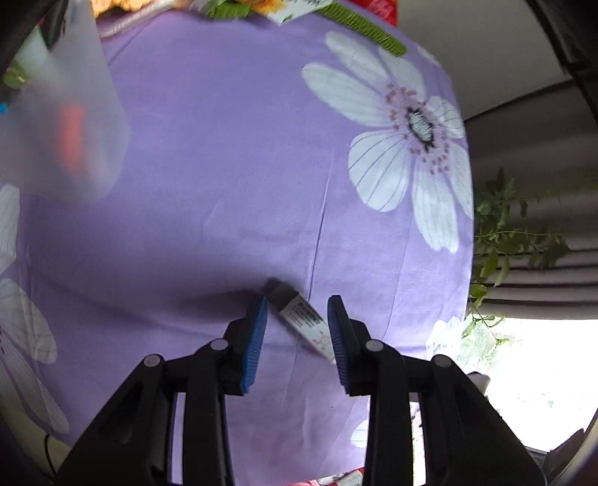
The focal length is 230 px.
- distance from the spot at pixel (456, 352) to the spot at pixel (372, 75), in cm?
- approx 32.0 centimeters
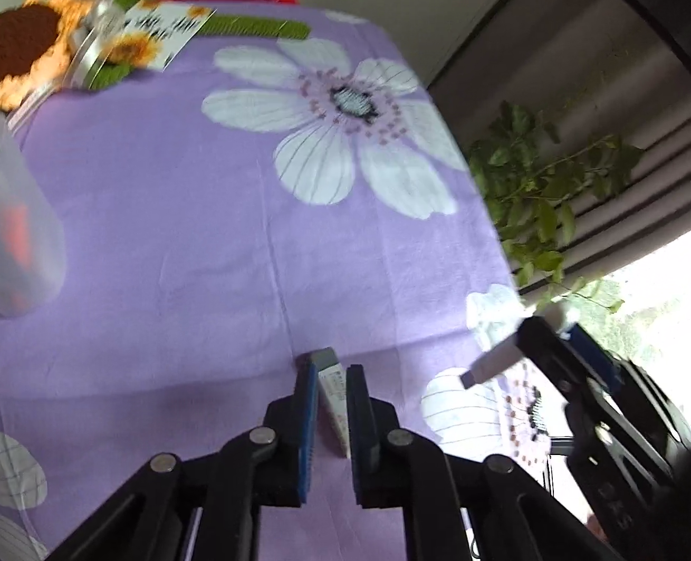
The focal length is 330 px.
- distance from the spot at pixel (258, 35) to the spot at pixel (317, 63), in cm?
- approx 7.4 centimeters
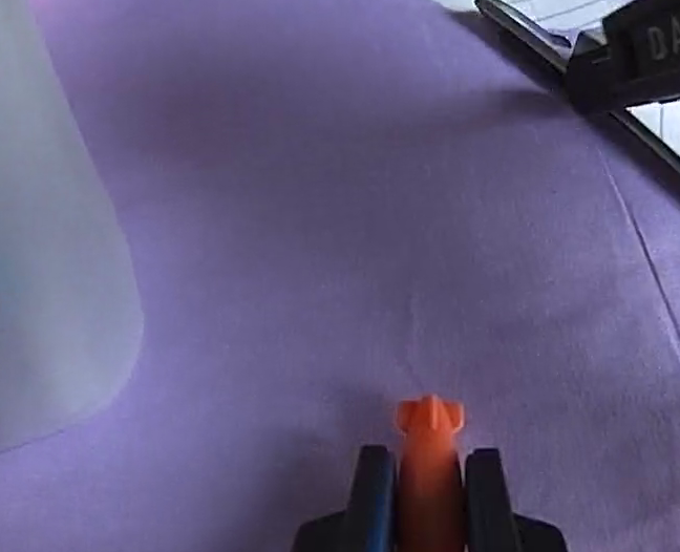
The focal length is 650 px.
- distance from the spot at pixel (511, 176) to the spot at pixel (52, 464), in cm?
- approx 13.9 centimeters
